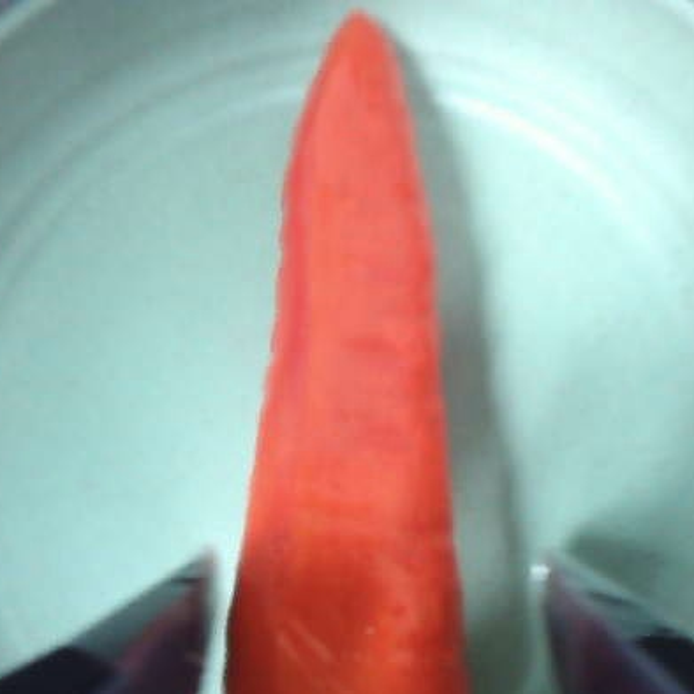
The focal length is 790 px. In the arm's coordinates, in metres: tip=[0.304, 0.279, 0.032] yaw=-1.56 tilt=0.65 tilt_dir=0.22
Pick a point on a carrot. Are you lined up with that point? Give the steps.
Carrot: pixel (346, 664)
Spot straight below the gripper: (381, 573)
Error right in the picture: about -0.002 m
Error up in the picture: about -0.014 m
Picture right, in the arm's axes = (cos(yaw), sin(yaw)) = (cos(-1.56), sin(-1.56)) = (0.011, -1.000)
Picture up, in the arm's axes = (-sin(yaw), cos(yaw)) = (1.000, 0.011)
Move = error right * picture right + error up * picture up = -0.002 * (0.011, -1.000) + (-0.014) * (1.000, 0.011) = (-0.014, 0.002) m
New position = tip + move = (0.304, 0.279) + (-0.014, 0.002) = (0.290, 0.281) m
Distance to move = sqrt((-0.014)^2 + 0.002^2) = 0.014 m
Lined up (within 0.02 m)? 0.014 < 0.02, so yes
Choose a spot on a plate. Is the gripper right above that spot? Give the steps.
Plate: pixel (682, 365)
Spot straight below the gripper: (381, 573)
Error right in the picture: about 0.053 m
Error up in the picture: about 0.039 m
Picture right, in the arm's axes = (cos(yaw), sin(yaw)) = (cos(-1.56), sin(-1.56)) = (0.011, -1.000)
Picture up, in the arm's axes = (-sin(yaw), cos(yaw)) = (1.000, 0.011)
Move = error right * picture right + error up * picture up = 0.053 * (0.011, -1.000) + 0.039 * (1.000, 0.011) = (0.040, -0.053) m
New position = tip + move = (0.304, 0.279) + (0.040, -0.053) = (0.344, 0.226) m
Distance to move = sqrt(0.040^2 + (-0.053)^2) = 0.066 m
Lined up (within 0.02 m)? 0.066 >= 0.02, so no
